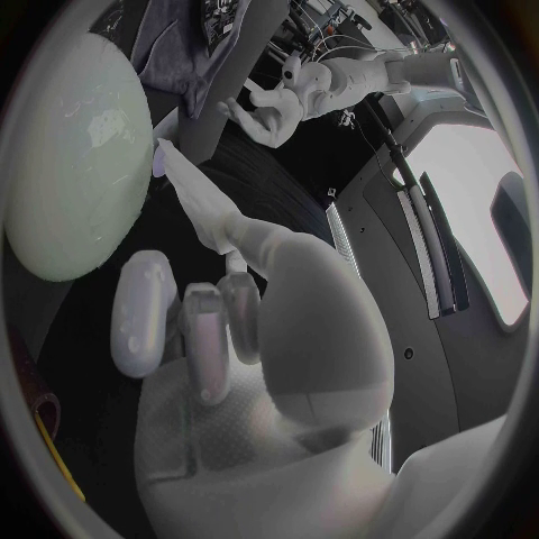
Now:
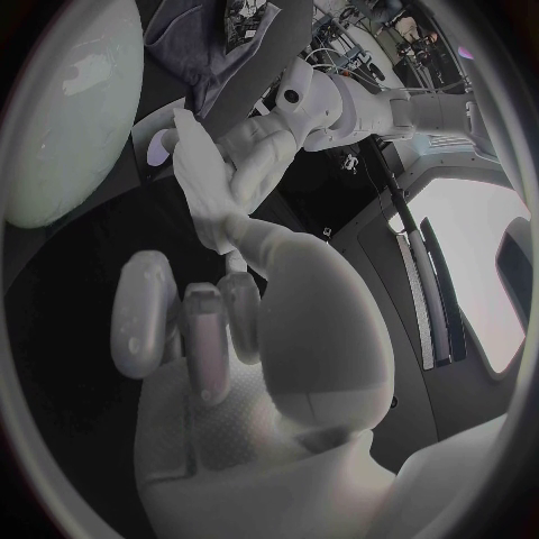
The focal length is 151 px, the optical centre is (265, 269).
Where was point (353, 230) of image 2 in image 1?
[357, 187]
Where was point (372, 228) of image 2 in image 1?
[375, 183]
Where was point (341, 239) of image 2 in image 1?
[347, 197]
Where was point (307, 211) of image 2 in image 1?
[309, 175]
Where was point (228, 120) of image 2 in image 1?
[220, 112]
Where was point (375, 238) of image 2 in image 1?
[381, 192]
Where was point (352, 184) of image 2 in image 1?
[351, 140]
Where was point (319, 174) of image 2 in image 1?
[316, 136]
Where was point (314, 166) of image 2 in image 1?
[311, 129]
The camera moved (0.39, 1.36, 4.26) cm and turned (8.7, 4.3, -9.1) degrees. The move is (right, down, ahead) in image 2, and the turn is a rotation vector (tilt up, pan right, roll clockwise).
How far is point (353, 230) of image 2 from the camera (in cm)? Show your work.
Match in image 1: (357, 187)
Lens distortion: too large to triangulate
Estimated depth ≈ 227.5 cm
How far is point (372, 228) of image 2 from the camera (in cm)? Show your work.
Match in image 1: (375, 183)
Lens distortion: too large to triangulate
Estimated depth ≈ 192.0 cm
